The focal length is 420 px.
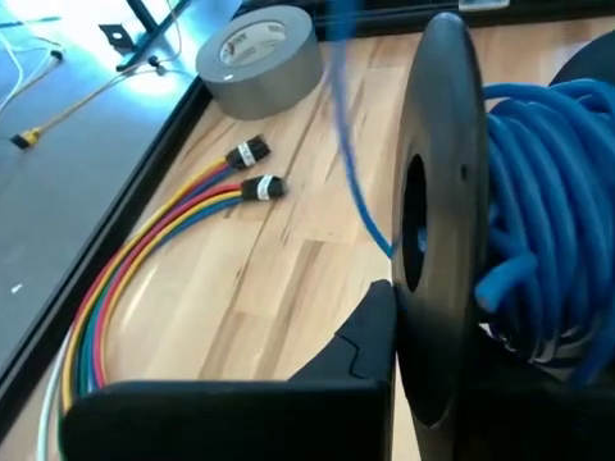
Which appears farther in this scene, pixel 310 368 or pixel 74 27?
pixel 74 27

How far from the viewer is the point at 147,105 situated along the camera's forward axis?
2246 mm

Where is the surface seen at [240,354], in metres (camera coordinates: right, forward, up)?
(-0.048, 0.305, -0.090)

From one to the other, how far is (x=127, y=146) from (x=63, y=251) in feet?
1.94

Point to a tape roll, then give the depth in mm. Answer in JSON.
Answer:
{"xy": [260, 54], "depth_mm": 464}

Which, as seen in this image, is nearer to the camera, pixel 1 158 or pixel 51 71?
pixel 1 158

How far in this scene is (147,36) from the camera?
2.70 m

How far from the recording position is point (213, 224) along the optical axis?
39.1cm

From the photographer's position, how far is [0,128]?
261.3cm

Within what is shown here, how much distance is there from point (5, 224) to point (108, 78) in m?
1.07

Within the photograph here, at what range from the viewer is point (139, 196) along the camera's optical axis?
434mm

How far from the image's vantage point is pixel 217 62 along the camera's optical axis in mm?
462

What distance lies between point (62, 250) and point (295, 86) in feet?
5.39

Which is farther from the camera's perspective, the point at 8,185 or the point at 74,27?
the point at 74,27

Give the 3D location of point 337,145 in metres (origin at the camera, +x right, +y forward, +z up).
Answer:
(0.030, 0.399, 0.082)

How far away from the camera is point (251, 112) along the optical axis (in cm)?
45.7

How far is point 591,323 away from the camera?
0.06 m

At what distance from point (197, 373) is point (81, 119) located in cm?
246.7
